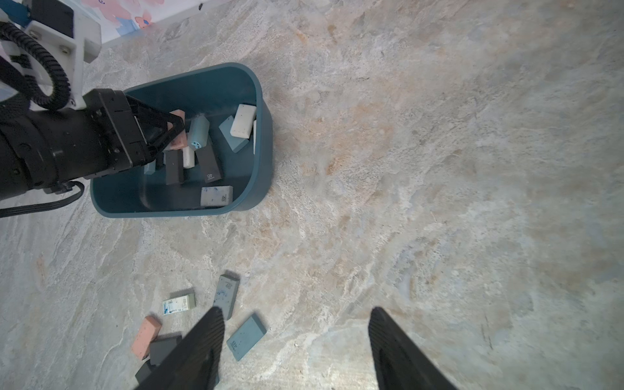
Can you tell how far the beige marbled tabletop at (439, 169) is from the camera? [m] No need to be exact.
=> 0.23 metres
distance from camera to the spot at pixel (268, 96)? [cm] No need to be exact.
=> 31 centimetres
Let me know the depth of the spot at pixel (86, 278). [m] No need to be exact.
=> 0.35 metres
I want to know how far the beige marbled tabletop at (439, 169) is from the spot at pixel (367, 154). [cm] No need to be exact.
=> 8 centimetres
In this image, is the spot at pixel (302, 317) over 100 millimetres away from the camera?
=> Yes
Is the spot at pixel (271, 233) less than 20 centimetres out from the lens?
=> No
